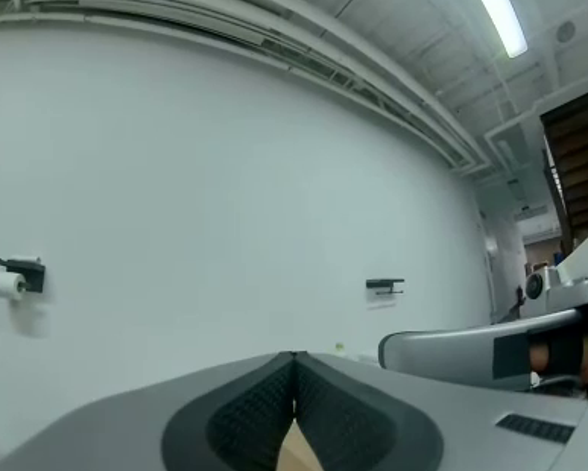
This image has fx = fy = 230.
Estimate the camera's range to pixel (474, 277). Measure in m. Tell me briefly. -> Depth: 2.39m.
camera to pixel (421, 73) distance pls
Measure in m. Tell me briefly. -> The depth is 1.76m.
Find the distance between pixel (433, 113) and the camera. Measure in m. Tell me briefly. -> The depth is 1.90m.
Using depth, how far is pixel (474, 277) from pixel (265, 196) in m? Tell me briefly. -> About 2.76m apart.
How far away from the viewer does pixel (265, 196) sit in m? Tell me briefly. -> 1.14m.
